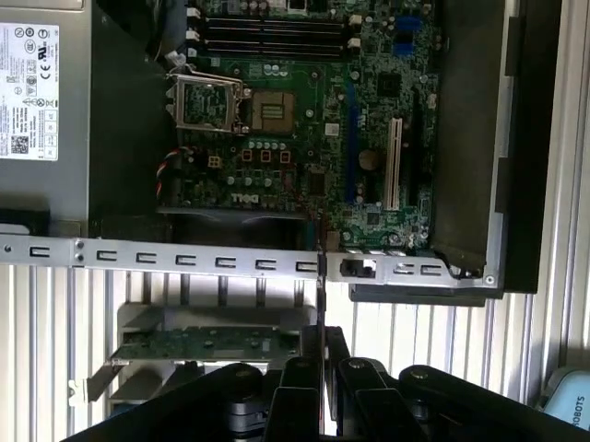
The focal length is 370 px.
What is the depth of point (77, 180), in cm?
21.3
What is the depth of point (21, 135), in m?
0.21
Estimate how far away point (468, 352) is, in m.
0.38
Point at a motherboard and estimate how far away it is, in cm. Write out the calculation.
Pixel: (301, 110)
Opposite edges: (170, 111), (436, 128)
Size in the image = √((436 − 170)² + (128 − 111)²) = 267 px
Real size ≈ 25.0 cm
Distance from the camera = focal length × real size / size in the image = 370 × 25.0 / 267 = 34.6 cm
